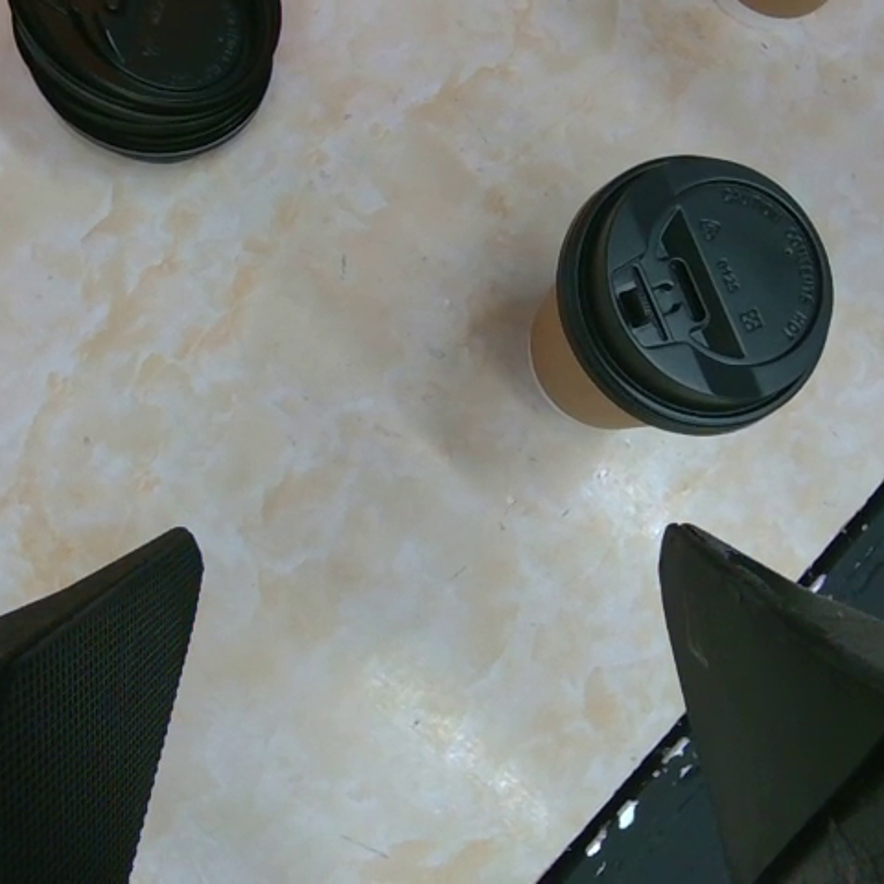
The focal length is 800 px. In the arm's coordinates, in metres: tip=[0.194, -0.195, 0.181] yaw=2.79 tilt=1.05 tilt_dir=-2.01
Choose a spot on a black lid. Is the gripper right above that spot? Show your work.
Black lid: at (695, 286)
Where the gripper would land: (367, 566)
Error right in the picture ≈ 0.090 m
Error up in the picture ≈ 0.081 m
Picture right, in the arm's axes = (cos(yaw), sin(yaw)) = (cos(2.79), sin(2.79)) = (-0.939, 0.344)
Picture up, in the arm's axes = (-sin(yaw), cos(yaw)) = (-0.344, -0.939)
Move = error right · picture right + error up · picture up = 0.090 · (-0.939, 0.344) + 0.081 · (-0.344, -0.939) = (-0.112, -0.045) m
Goal = tip + move = (0.194, -0.195) + (-0.112, -0.045) = (0.082, -0.240) m
Length of the move = √((-0.112)² + (-0.045)²) = 0.121 m
Lined up (within 0.02 m)? 0.121 ≥ 0.02, so no
